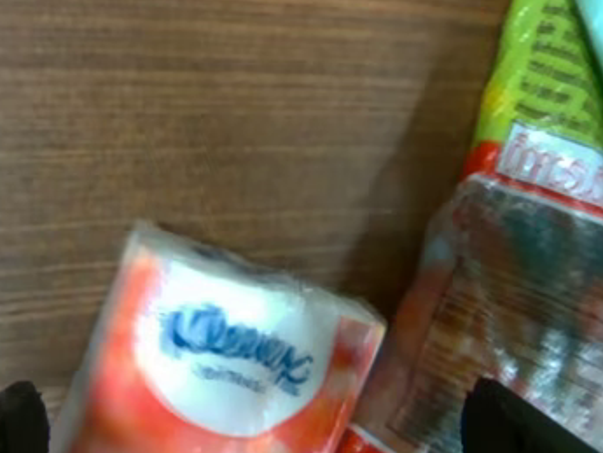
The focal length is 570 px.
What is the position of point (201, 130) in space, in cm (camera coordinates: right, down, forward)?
(-2.2, -2.1, 12.2)

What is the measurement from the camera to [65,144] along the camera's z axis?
11.3 centimetres

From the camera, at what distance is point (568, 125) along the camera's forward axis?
13.1 cm

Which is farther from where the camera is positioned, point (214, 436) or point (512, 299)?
point (512, 299)

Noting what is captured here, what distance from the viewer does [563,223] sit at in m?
0.130

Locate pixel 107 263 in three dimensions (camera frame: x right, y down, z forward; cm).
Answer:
(-4.2, 0.8, 11.9)

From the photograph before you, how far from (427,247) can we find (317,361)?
45 millimetres

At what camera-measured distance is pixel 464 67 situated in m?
0.143

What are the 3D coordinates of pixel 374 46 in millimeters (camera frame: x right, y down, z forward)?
(17, -42, 134)

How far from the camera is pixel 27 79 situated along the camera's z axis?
0.109m

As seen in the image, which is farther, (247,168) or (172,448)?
(247,168)

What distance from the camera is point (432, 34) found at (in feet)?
0.456

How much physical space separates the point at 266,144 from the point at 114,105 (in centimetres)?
3.4

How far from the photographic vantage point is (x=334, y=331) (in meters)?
0.107

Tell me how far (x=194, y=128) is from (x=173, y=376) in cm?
5.3

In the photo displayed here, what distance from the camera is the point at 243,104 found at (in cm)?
12.5

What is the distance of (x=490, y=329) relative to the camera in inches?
5.00

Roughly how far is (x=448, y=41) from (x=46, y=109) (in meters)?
0.095

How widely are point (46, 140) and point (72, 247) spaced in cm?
2.3

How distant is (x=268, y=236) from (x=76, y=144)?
0.153 feet

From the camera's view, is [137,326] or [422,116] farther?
[422,116]
